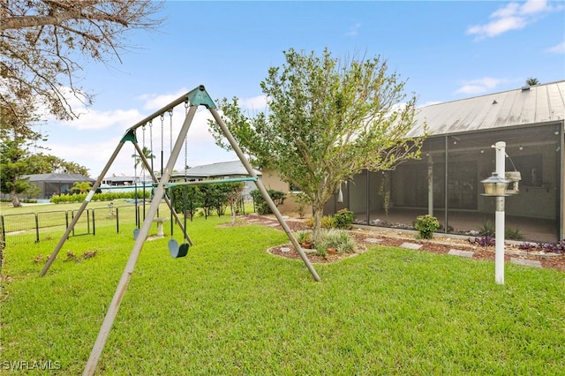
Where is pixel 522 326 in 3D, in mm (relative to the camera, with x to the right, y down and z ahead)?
(2553, 1472, 2793)

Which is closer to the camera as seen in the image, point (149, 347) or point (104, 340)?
point (104, 340)

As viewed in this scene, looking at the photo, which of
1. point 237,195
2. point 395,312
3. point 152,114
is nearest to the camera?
point 395,312

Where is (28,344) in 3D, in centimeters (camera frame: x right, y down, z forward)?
(-267, 165, 276)

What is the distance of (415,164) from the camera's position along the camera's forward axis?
882 cm

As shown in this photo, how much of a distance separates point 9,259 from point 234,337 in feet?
22.0

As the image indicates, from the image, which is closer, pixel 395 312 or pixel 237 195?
pixel 395 312

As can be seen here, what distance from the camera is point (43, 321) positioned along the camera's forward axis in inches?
127

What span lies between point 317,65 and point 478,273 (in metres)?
4.80

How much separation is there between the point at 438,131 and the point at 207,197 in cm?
1006

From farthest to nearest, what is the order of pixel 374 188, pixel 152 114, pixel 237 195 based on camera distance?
1. pixel 237 195
2. pixel 374 188
3. pixel 152 114

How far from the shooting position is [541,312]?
3.04 meters

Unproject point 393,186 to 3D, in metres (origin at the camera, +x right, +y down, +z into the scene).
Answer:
(4.19, -0.05, 9.91)

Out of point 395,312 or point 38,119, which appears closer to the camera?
point 395,312

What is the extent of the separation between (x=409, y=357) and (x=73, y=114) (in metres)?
6.52

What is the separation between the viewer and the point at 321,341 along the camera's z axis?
8.61 ft

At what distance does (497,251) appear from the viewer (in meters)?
3.83

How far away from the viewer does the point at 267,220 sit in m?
11.4

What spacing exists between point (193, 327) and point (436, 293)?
3210 mm

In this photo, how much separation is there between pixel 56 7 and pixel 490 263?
8138 millimetres

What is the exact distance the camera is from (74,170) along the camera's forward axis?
43.3 metres

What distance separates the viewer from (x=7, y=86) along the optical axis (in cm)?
454

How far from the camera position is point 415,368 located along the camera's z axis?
221cm
